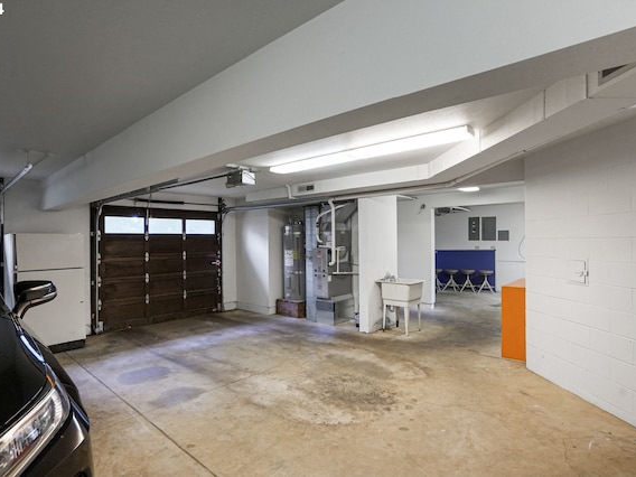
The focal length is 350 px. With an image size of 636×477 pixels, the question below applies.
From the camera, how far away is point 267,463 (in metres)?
2.37

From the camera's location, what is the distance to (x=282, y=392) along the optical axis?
3511 millimetres

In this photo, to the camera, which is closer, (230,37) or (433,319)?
(230,37)

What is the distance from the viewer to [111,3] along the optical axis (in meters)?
1.42

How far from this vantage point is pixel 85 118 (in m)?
2.72

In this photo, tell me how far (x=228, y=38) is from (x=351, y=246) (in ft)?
17.7

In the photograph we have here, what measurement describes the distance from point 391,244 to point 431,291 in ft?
7.04

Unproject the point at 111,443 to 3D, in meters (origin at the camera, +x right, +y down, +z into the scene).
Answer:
(-1.57, 1.56, 2.59)

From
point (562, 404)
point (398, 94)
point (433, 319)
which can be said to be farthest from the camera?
point (433, 319)

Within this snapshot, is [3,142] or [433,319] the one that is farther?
[433,319]

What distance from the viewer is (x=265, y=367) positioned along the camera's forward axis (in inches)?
167

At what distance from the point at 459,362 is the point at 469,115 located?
310cm

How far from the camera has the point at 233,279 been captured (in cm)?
809

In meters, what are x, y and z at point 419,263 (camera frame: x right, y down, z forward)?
(2.40, 0.60, 8.25)

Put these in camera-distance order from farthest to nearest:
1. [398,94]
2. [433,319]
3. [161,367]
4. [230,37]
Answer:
[433,319], [161,367], [230,37], [398,94]

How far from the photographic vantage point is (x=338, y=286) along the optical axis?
22.0 feet

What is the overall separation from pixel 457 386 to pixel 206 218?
19.4 feet

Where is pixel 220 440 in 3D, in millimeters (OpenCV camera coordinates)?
(-757, 1558, 2645)

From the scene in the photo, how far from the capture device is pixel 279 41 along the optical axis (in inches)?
67.9

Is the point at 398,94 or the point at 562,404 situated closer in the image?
the point at 398,94

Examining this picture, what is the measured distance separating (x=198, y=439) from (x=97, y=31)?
274 cm

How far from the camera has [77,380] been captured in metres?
3.85

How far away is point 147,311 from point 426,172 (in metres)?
5.63
